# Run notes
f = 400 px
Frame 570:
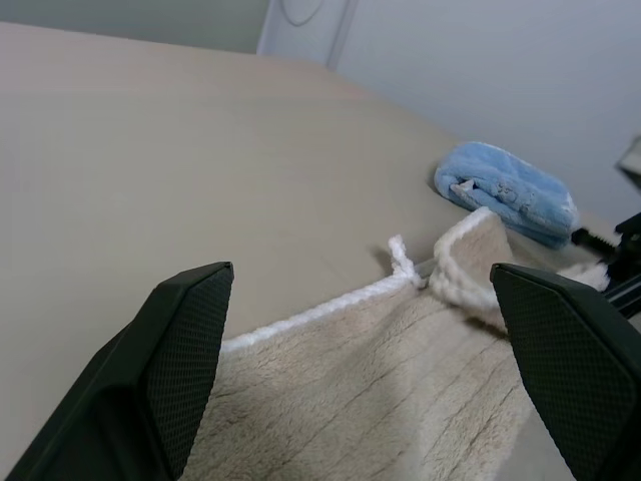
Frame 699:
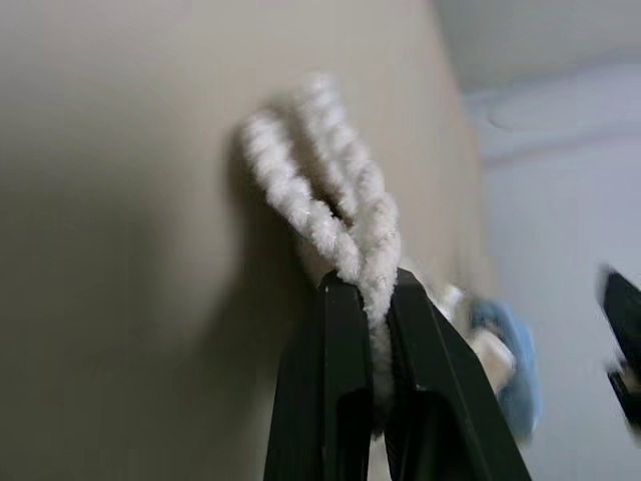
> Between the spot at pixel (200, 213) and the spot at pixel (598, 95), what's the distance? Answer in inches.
40.6in.
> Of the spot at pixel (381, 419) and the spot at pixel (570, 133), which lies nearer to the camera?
The spot at pixel (381, 419).
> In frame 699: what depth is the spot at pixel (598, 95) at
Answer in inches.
33.4in.
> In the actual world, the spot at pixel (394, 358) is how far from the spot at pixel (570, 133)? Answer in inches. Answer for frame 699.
38.8in.
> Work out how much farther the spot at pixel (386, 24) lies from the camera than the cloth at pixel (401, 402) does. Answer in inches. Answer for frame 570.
25.8in.
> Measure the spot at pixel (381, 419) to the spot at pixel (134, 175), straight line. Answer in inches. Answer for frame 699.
2.7in.
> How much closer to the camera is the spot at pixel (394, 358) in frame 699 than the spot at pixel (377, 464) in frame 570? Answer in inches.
3.0in.
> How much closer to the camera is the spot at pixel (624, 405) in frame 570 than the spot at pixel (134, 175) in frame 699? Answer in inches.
0.9in.
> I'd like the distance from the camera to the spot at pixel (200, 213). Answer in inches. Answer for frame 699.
3.8in.
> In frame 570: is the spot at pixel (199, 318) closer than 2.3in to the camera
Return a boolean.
False
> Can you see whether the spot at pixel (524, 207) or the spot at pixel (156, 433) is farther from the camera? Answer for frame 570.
The spot at pixel (524, 207).
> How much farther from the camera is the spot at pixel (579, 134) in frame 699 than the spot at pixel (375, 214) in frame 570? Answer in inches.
20.2in.
